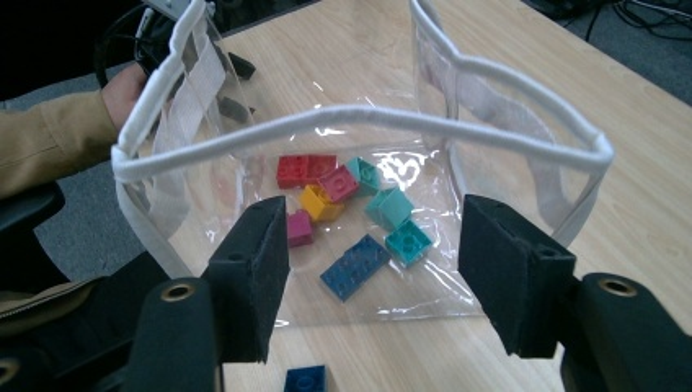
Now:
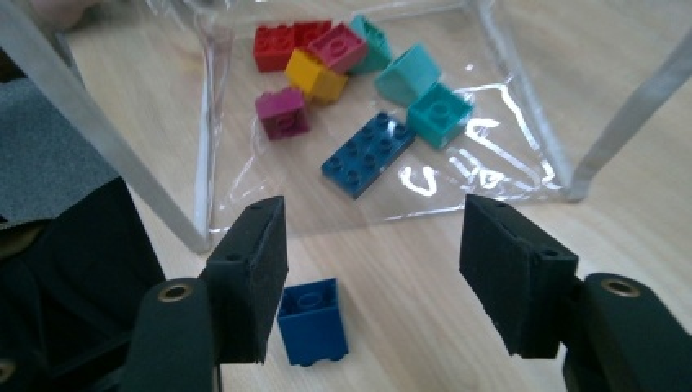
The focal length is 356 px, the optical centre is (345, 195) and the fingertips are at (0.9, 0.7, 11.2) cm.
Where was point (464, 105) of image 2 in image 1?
[426, 239]
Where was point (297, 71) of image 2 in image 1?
[308, 201]
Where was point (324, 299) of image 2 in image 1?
[316, 382]
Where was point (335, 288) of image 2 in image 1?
[324, 373]
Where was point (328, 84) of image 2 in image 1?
[330, 211]
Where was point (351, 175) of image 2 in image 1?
[342, 283]
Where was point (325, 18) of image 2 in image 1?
[332, 153]
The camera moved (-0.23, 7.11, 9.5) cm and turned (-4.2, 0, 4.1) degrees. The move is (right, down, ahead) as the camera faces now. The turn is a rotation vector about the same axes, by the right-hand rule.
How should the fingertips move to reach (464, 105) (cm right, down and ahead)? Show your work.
In image 1: (426, 239)
Lens distortion: small
Without the rotation = (426, 239) rotated by (4.2, 0, -4.1) degrees = (428, 207)
Shift in y = 207 - 105 = 102 px
Pixels from centre = 207 - 195 = 12 px
Depth = (focal length * move down - pixels from centre * move ahead) / shift = (356 * 7.11 - 12 * 9.5) / 102 = (2531.16 - 114) / 102 = 2417.16 / 102 = 23.7 cm
Right of the camera = (x - centre x) * depth / focal length = (464 - 345) * 23.7 / 356 = 7.9 cm
Down from the camera = (y - centre y) * depth / focal length = (105 - 195) * 23.7 / 356 = -6.0 cm
Offset = (right, down, depth) - fingertips = (7.9, -6.0, 23.7) - (0.9, 0.7, 11.2) = (7.0, -6.7, 12.5) cm
Between the fingers? no
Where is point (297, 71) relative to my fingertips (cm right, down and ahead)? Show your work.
In image 1: (308, 201)
Lens distortion: small
Without the rotation = (308, 201) rotated by (4.2, 0, -4.1) degrees = (308, 178)
Shift in y = 178 - 71 = 107 px
Pixels from centre = 178 - 195 = -17 px
Depth = (focal length * move down - pixels from centre * move ahead) / shift = (356 * 7.11 - (-17) * 9.5) / 107 = (2531.16 - (-161.5)) / 107 = 2692.66 / 107 = 25.2 cm
Right of the camera = (x - centre x) * depth / focal length = (297 - 345) * 25.2 / 356 = -3.4 cm
Down from the camera = (y - centre y) * depth / focal length = (71 - 195) * 25.2 / 356 = -8.8 cm
Offset = (right, down, depth) - fingertips = (-3.4, -8.8, 25.2) - (0.9, 0.7, 11.2) = (-4.3, -9.5, 14.0) cm
Between the fingers? no
